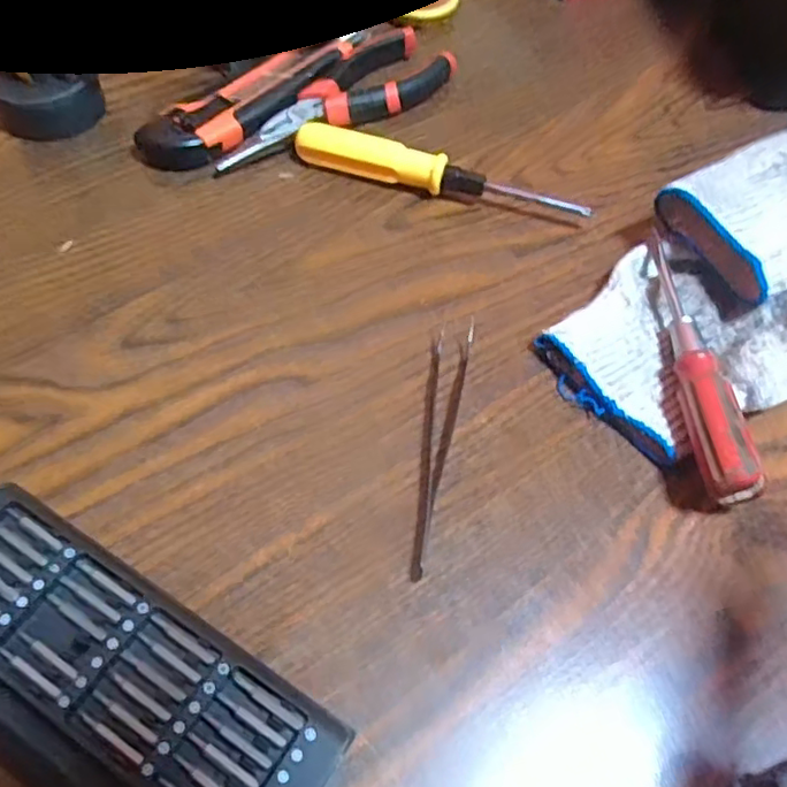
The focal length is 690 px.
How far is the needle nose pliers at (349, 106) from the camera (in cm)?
39.3
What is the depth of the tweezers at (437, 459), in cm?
28.8
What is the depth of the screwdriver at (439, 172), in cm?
36.1
